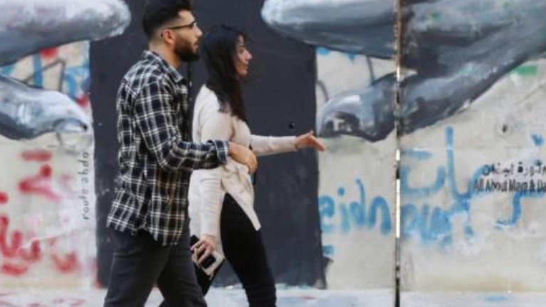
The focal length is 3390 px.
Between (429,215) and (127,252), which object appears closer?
(127,252)

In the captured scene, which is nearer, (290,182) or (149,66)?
(149,66)

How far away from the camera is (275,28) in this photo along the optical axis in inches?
684

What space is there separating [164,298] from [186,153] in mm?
991

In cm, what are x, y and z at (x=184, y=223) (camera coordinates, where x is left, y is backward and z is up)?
(34, -1309, -27)

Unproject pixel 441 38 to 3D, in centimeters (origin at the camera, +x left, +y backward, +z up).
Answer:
(-86, -1736, 59)

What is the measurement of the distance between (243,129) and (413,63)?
337cm

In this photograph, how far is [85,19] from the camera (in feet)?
57.4

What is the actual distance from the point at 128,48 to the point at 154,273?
4.59m

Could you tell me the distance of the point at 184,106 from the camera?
13.0 meters

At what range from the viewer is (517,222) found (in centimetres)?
1735

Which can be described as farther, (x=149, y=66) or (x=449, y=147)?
(x=449, y=147)

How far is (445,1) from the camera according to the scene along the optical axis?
1733 centimetres

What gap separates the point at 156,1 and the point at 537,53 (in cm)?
437

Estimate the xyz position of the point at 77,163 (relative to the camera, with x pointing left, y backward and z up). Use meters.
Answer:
(1.01, -17.54, -0.05)

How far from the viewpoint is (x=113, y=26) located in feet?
57.2

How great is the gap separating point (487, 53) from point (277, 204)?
4.37 ft

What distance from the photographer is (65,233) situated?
17588 mm

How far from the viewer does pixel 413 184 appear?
57.0 ft

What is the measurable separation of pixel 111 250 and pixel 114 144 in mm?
548

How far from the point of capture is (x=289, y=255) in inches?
689
